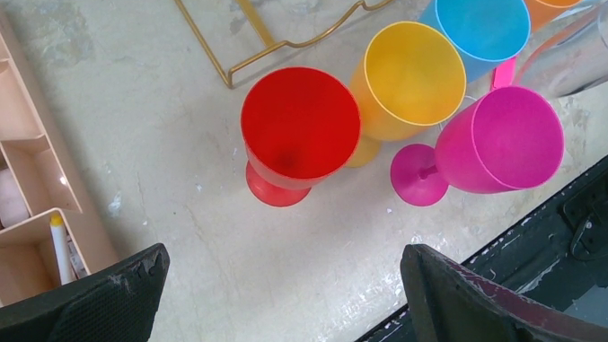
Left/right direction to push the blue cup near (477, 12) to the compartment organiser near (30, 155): left.
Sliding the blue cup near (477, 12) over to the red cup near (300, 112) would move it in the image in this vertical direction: down.
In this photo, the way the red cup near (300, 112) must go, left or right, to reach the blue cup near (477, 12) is right.
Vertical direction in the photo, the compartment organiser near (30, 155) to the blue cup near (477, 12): up.
